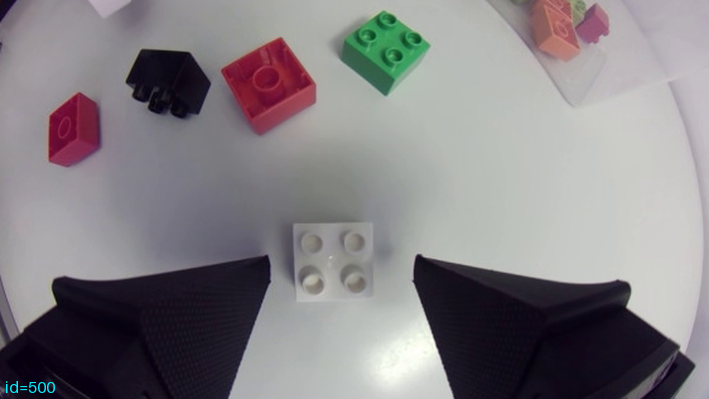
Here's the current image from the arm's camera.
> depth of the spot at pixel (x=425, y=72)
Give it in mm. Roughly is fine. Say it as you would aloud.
One hundred forty-five millimetres
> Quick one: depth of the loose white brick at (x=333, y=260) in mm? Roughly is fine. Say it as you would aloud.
One hundred ten millimetres
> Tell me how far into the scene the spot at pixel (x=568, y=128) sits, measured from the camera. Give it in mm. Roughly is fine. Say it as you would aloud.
One hundred fifty-eight millimetres
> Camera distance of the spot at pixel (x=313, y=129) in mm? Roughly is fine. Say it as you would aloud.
One hundred thirty-three millimetres
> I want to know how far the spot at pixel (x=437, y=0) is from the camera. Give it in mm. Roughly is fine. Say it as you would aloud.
One hundred fifty-three millimetres
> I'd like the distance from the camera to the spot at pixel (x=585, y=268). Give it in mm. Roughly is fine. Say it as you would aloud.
One hundred fifty millimetres
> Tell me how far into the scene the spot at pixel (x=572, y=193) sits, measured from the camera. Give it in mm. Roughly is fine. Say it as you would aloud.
One hundred fifty-three millimetres
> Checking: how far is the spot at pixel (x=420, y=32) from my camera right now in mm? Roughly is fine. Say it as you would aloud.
One hundred forty-eight millimetres
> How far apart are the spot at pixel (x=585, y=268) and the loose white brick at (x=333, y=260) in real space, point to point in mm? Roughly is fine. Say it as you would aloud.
One hundred seventy-nine millimetres
